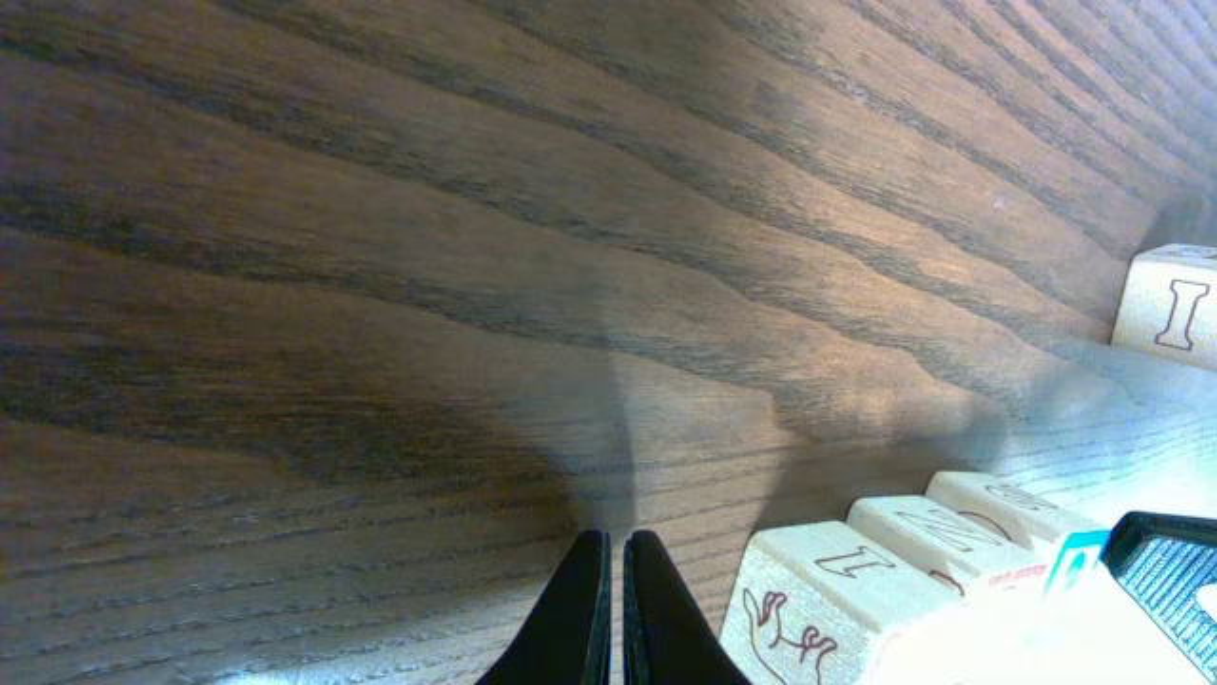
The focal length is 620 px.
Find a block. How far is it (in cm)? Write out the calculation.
Location: (1168, 305)
Opposite edges: (1164, 246), (1164, 356)
Apparent size = 356 - 246 = 110 px
Real size ≈ 3.4 cm
Distance = focal length * real size / apparent size = 620 * 3.4 / 110 = 19.2 cm
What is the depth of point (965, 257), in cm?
13.4
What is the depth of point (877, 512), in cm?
13.4
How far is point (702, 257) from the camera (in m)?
0.10
